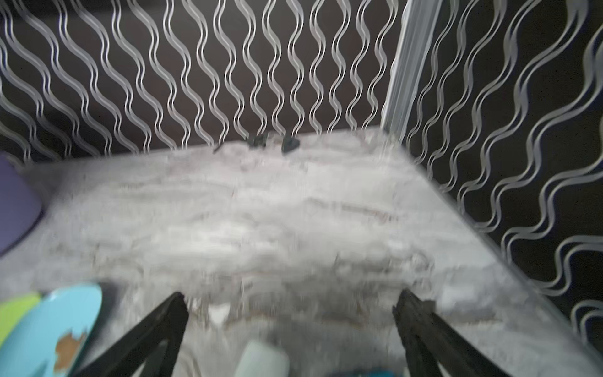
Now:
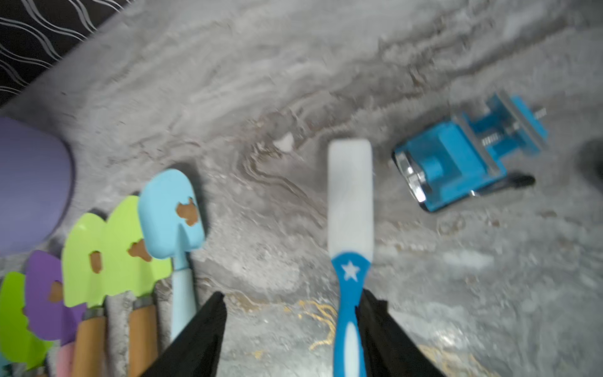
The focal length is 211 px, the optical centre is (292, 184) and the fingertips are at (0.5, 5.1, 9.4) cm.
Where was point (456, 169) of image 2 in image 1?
out of view
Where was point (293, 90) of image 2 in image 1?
[253, 263]
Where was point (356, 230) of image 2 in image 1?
out of view
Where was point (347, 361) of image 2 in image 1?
out of view
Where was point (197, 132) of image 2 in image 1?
[151, 259]
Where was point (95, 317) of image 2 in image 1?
out of view
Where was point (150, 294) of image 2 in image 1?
out of view
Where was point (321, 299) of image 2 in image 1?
out of view
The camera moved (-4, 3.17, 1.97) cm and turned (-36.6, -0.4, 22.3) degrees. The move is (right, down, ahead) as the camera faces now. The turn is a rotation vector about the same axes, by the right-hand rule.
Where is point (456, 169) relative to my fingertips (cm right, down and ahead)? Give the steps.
Match in image 1: out of view, so can't triangulate
Estimated depth ~ 12.5 cm
Right of the camera = (x - centre x) * depth / focal length = (456 - 292) * 12.5 / 211 = 9.7 cm
Down from the camera = (y - centre y) * depth / focal length = (169 - 184) * 12.5 / 211 = -0.9 cm
Offset = (right, down, depth) - fingertips = (9.7, -0.9, 12.5) - (0.5, 5.1, 9.4) = (9.2, -6.0, 3.1) cm
Is that point where the fingertips would close? no
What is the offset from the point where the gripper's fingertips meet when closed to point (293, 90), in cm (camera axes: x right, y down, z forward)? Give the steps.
Match in image 1: (253, 263)
Lens distortion: small, but non-square pixels can throw off triangulation
Estimated depth ~ 22.9 cm
Right of the camera ~ 0.2 cm
Down from the camera ~ -9.6 cm
Offset = (right, down, depth) - fingertips = (0.2, -9.6, 22.9) - (0.5, 5.1, 9.4) = (-0.3, -14.7, 13.5) cm
Is that point where the fingertips would close? no
